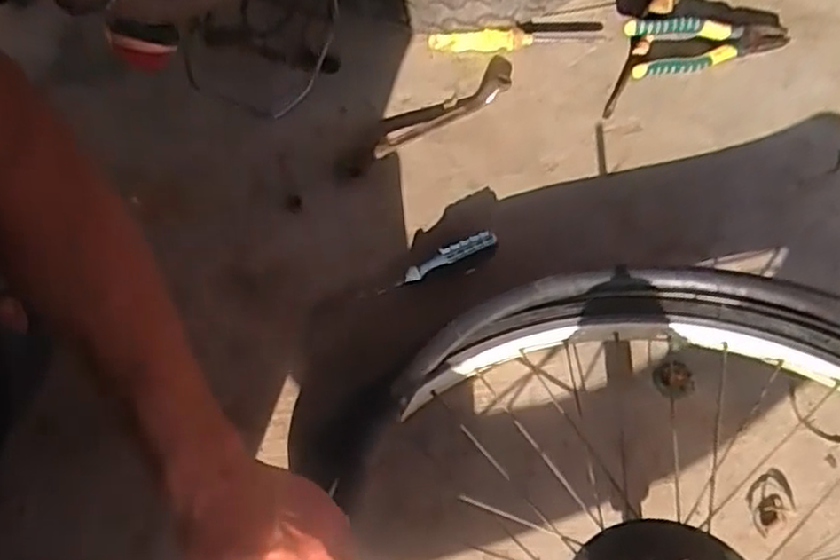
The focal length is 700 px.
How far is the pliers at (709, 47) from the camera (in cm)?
81.0
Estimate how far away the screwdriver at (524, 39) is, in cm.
81.3
